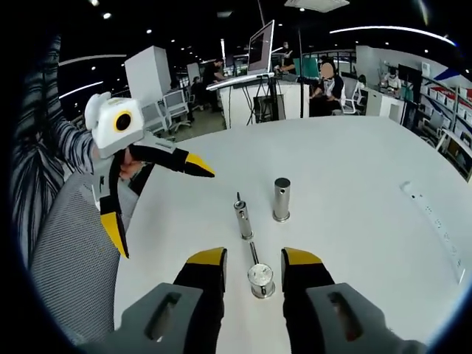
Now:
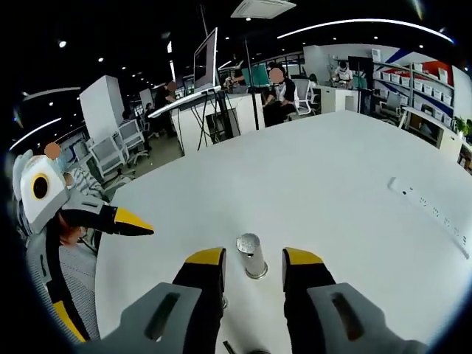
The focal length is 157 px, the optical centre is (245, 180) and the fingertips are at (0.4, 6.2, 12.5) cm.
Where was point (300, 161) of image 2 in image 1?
[332, 150]
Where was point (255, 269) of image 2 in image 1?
[280, 211]
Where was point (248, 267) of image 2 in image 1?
[276, 209]
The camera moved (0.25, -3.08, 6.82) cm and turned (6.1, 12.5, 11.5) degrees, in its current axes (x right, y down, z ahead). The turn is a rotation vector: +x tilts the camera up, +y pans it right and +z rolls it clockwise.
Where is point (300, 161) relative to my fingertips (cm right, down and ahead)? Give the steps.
Match in image 1: (332, 150)
Lens distortion: too large to triangulate
Depth ≈ 33.3 cm
Right of the camera ≈ 12.3 cm
Down from the camera ≈ -4.3 cm
Offset = (right, down, depth) - fingertips = (12.3, -4.3, 33.3) - (0.4, 6.2, 12.5) = (11.9, -10.5, 20.8) cm
Between the fingers? no
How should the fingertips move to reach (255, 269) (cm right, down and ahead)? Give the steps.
Match in image 1: (280, 211)
Lens distortion: too large to triangulate
Depth ≈ 13.8 cm
Right of the camera ≈ 1.0 cm
Down from the camera ≈ 8.9 cm
Offset = (right, down, depth) - fingertips = (1.0, 8.9, 13.8) - (0.4, 6.2, 12.5) = (0.6, 2.7, 1.3) cm
Between the fingers? no
